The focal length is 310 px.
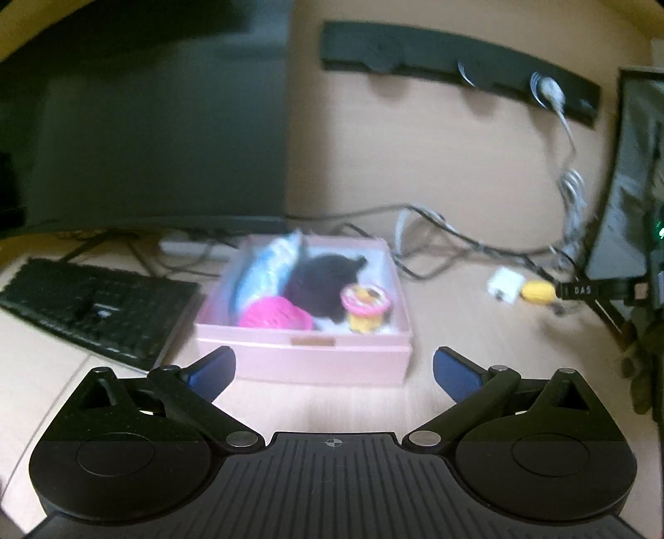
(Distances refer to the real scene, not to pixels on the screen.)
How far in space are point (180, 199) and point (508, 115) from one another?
51.7cm

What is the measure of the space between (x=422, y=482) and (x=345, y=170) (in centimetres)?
47.3

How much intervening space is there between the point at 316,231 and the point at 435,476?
488mm

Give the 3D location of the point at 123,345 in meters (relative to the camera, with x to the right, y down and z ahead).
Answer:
(-0.224, 0.082, 0.261)

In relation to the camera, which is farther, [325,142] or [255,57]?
[325,142]

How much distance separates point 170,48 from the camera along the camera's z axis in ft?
0.910

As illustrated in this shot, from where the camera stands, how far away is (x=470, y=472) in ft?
0.150

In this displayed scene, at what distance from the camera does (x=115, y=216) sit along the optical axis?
14.83 inches

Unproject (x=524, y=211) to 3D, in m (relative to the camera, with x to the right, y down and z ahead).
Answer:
(0.342, -0.103, 0.472)

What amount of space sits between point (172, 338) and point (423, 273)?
1.214 feet

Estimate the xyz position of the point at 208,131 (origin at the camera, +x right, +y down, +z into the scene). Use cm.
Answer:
(-15.6, -17.0, 32.8)

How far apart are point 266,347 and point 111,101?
0.404 m

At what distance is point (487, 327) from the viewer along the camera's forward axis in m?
0.361

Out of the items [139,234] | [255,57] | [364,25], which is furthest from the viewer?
[139,234]

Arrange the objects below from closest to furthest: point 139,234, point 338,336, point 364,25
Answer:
point 338,336
point 364,25
point 139,234

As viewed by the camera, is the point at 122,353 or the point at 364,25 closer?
the point at 122,353

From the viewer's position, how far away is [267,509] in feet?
0.129

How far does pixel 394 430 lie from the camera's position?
23.9 cm

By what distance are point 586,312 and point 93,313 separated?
73.3cm

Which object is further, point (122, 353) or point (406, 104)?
point (406, 104)

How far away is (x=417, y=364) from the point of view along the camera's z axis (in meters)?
0.310

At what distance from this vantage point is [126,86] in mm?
294

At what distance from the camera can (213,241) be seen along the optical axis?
0.480 meters
